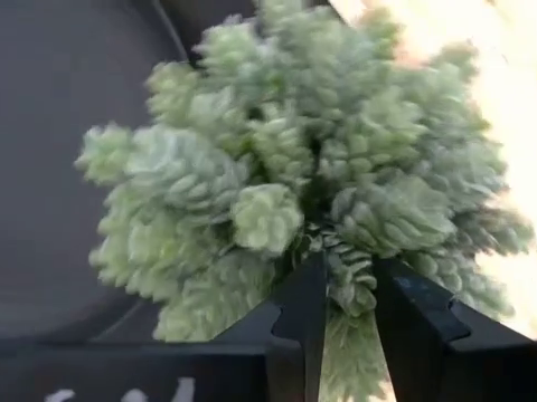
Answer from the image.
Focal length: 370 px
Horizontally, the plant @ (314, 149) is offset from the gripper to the left.
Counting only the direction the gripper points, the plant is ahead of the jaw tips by 0.8 cm.
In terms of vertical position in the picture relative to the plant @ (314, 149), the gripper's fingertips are further down.
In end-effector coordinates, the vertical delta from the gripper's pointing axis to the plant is 3.4 cm up.
